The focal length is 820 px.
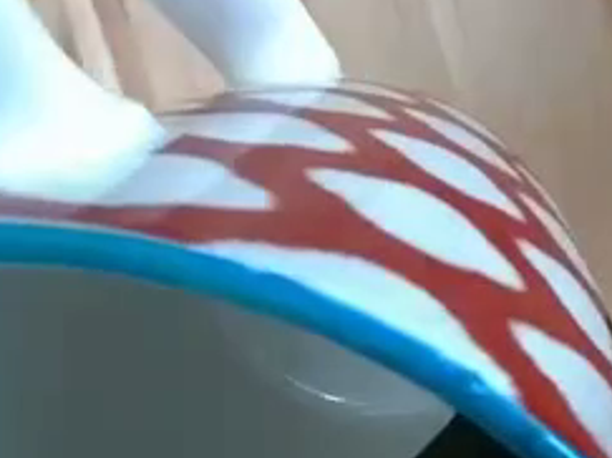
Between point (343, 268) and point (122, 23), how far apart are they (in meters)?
0.193

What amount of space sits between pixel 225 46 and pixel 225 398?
52mm

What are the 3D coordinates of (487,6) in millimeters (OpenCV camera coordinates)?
(47, -59, 209)

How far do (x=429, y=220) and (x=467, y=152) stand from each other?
0.100ft

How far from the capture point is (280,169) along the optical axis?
0.251ft

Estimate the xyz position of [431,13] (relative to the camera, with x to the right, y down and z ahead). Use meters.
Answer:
(0.033, -0.057, 0.213)

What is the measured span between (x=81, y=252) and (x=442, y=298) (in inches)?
1.02

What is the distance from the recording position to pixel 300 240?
2.54 inches

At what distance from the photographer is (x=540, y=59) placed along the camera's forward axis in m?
0.206

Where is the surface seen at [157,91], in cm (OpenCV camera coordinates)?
(-3.8, -3.8, 23.8)

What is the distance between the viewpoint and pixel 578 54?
0.203m

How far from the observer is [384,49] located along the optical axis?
218 mm

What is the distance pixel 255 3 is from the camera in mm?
122

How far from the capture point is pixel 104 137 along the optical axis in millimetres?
83

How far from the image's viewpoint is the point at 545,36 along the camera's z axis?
0.205 m

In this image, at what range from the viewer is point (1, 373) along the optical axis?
114 mm
